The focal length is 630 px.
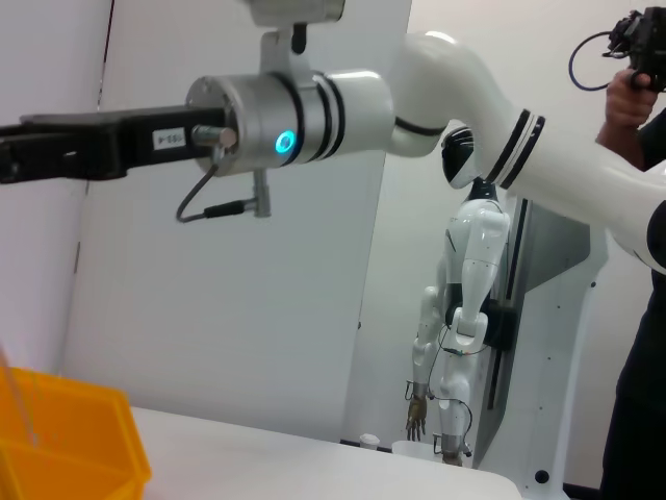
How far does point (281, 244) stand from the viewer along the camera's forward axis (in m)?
0.86

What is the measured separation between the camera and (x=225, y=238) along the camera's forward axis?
0.87 m

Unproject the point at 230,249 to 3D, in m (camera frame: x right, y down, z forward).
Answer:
(-0.131, -0.004, 0.867)

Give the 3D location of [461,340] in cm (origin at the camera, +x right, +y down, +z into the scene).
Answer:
(40.7, 26.3, 190.9)

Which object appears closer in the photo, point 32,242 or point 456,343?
point 32,242

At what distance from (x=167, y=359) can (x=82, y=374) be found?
12.2 cm

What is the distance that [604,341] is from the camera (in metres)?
2.85

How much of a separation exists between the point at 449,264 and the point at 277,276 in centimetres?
135.4

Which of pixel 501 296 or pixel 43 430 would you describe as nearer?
pixel 43 430

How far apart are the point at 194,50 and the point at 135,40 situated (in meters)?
0.08

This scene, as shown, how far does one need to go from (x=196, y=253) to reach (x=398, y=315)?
1.97 metres

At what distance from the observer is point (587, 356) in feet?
9.38

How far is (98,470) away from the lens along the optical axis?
50.9cm

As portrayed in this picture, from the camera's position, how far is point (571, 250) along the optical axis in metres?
2.01

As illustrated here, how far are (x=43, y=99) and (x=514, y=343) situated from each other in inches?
66.23

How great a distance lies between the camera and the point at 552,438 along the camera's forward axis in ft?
6.76

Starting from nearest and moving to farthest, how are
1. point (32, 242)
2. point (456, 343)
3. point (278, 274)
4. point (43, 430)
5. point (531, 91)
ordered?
point (43, 430)
point (32, 242)
point (278, 274)
point (456, 343)
point (531, 91)

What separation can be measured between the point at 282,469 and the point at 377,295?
81.67 inches

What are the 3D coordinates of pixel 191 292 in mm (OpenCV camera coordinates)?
(-184, 54, 873)

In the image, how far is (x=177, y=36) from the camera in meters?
0.86

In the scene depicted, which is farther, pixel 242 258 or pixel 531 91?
pixel 531 91

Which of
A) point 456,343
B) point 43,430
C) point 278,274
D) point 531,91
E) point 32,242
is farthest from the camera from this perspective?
point 531,91

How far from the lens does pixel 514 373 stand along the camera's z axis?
205.5cm
